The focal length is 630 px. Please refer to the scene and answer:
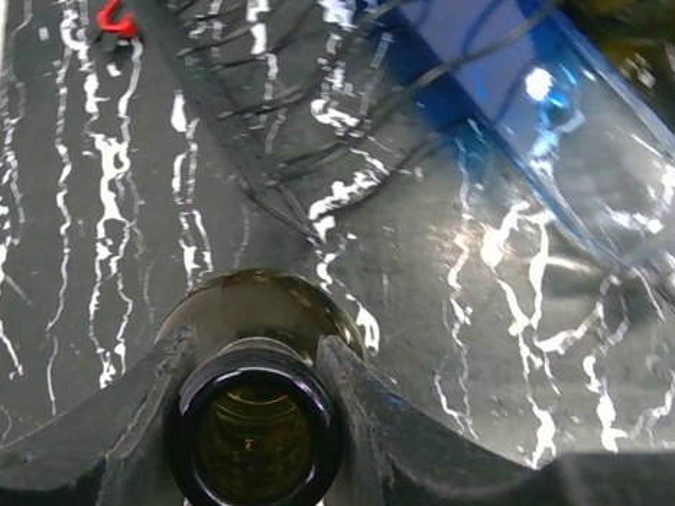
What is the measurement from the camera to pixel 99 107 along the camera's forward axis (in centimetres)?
43.8

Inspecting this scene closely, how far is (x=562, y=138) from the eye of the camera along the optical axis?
312 millimetres

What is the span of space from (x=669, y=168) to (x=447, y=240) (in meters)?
0.13

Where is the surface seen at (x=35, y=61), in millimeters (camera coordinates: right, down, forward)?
(-228, -145, 451)

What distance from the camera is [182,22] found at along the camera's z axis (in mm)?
436

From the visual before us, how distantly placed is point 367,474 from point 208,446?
0.143 feet

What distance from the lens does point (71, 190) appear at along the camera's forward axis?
0.43m

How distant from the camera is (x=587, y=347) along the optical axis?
0.37 m

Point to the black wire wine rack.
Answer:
(301, 93)

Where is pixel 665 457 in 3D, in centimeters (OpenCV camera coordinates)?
(1.8, 1.1, 3.6)

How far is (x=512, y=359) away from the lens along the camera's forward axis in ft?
1.24

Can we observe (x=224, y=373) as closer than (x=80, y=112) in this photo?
Yes

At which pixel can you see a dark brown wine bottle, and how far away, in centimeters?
(256,431), 12.4 centimeters

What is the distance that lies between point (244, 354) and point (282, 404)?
0.68 inches

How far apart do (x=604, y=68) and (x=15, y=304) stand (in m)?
0.40

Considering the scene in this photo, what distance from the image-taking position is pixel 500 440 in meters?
0.37

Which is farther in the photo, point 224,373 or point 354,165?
point 354,165

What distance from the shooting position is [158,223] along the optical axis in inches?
16.56

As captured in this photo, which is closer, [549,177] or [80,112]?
[549,177]
